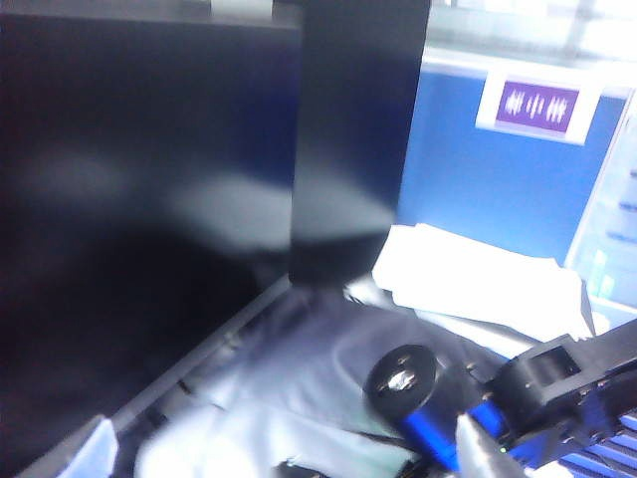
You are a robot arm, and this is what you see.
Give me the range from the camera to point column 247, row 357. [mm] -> About 527 millimetres
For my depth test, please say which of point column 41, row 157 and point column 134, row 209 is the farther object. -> Point column 134, row 209
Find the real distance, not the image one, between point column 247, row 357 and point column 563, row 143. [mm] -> About 650 millimetres
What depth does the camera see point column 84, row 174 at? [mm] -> About 334 millimetres
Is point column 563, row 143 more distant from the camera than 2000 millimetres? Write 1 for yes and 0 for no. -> 0
